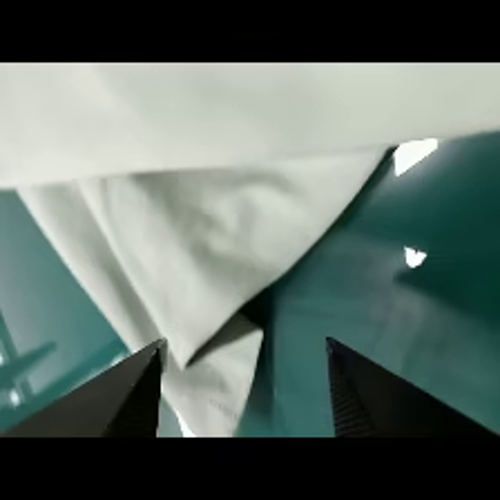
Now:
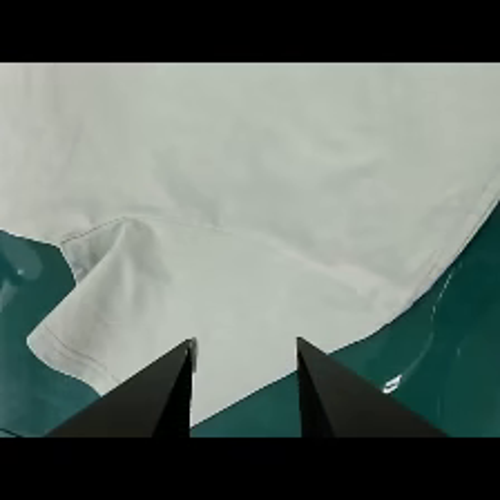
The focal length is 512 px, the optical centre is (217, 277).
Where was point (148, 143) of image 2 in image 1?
[223, 112]
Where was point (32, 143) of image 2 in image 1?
[80, 163]
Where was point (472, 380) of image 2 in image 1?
out of view
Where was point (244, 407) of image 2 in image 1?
out of view
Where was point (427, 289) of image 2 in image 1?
out of view
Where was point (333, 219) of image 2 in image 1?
out of view
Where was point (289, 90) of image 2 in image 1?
out of view
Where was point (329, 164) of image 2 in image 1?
out of view
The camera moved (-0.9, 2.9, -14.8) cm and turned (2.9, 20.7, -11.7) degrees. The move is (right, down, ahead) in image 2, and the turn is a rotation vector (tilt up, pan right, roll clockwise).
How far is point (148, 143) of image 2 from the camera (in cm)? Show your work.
Same point in image 1: (223, 112)
Lens distortion: small
Without the rotation = (223, 112) rotated by (-2.9, -20.7, 11.7) degrees = (66, 118)
Parallax in x = 66 - 148 = -82 px
Pixels from centre = 66 - 217 = -151 px
Depth = (focal length * move right - pixels from centre * move ahead) / parallax = (512 * (-0.9) - (-151) * (-14.8)) / (-82) = (-460.8 - 2234.8) / (-82) = -2695.6 / (-82) = 32.9 cm
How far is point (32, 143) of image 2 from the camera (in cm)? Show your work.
Same point in image 1: (80, 163)
Lens distortion: small
Without the rotation = (80, 163) rotated by (-2.9, -20.7, 11.7) degrees = (-115, 122)
Parallax in x = -115 - 32 = -147 px
Pixels from centre = -115 - 217 = -332 px
Depth = (focal length * move right - pixels from centre * move ahead) / parallax = (512 * (-0.9) - (-332) * (-14.8)) / (-147) = (-460.8 - 4913.6) / (-147) = -5374.4 / (-147) = 36.6 cm
